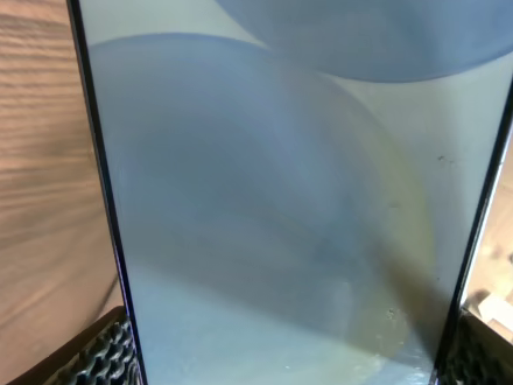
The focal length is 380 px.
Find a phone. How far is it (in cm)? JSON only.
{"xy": [302, 104], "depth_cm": 6.5}
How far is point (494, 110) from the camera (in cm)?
6.3
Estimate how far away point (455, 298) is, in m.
0.080
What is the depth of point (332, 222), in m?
0.073
